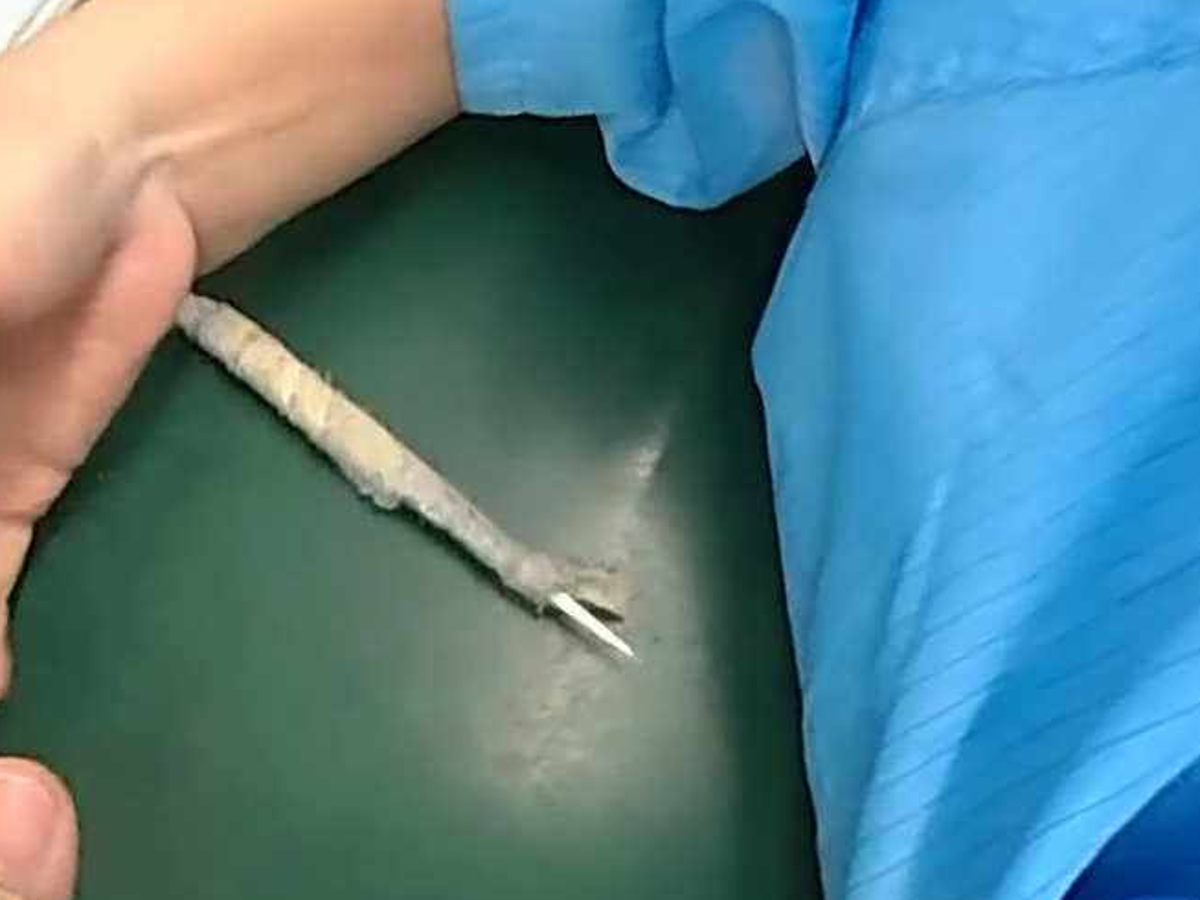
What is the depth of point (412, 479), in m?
0.273
